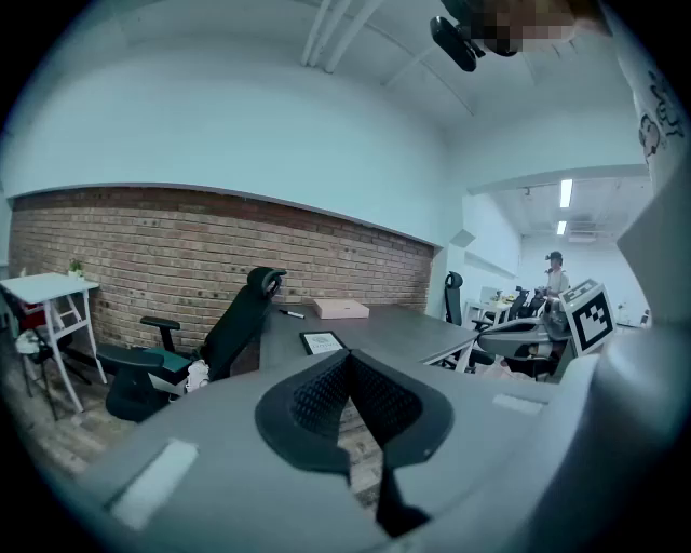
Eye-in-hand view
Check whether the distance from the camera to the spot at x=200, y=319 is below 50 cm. no
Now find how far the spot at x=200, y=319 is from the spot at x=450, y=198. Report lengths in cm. 252.5 cm
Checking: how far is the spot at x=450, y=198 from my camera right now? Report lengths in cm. 157.6 cm
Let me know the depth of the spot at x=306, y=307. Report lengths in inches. 41.9 in
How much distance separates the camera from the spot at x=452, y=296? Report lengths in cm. 144.8 cm
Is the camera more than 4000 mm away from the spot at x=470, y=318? no
